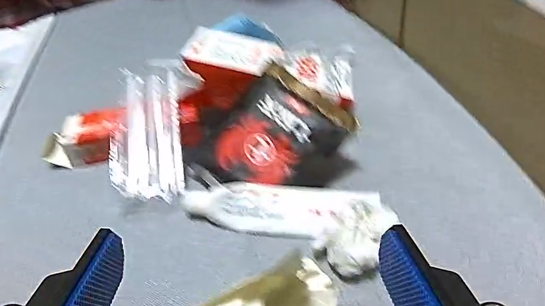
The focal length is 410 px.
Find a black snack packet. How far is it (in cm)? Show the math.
Pixel: (281, 126)
Edges: (238, 180), (318, 92)
Size in the image = √((318 - 238)² + (180 - 92)²) = 119 px
Real size ≈ 7.5 cm
Distance from the camera = focal length · real size / size in the image = 410 · 7.5 / 119 = 25.8 cm
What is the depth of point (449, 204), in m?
0.231
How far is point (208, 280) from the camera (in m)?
0.209
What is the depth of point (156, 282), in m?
0.209
